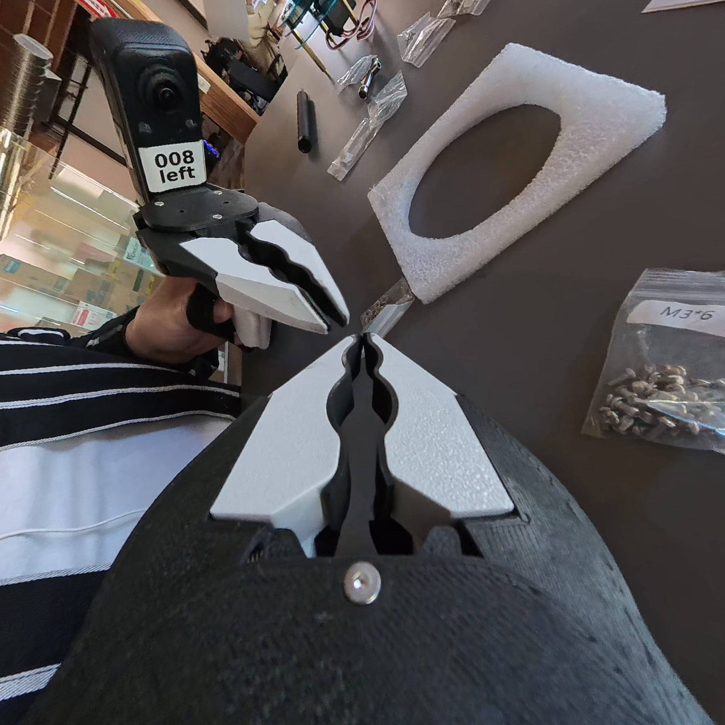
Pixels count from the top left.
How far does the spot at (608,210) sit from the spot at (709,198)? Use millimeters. Approximately 28 millimeters
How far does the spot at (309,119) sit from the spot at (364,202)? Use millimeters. Approximately 253 millimeters
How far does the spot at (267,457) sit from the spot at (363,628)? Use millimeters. Approximately 42 millimeters
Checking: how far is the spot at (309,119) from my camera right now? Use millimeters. Approximately 416 millimeters
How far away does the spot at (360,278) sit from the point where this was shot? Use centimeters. Approximately 22.8 centimeters
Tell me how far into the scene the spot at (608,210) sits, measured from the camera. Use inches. Approximately 5.0 inches
